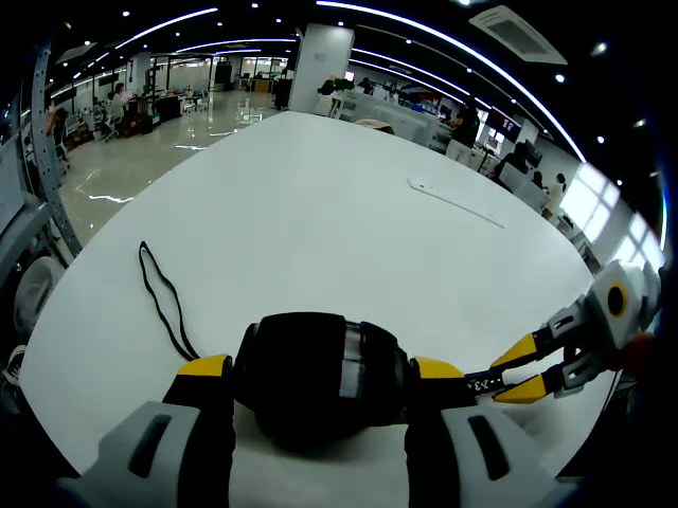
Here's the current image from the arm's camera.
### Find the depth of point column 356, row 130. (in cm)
I'd say 75.0 centimetres.

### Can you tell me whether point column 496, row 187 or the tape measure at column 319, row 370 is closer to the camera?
It's the tape measure at column 319, row 370.

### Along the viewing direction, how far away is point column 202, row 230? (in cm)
Estimated at 22.2 centimetres.

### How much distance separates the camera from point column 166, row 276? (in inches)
Close to 6.7 inches.

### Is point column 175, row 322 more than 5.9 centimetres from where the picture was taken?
yes

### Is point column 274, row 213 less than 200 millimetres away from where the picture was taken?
no

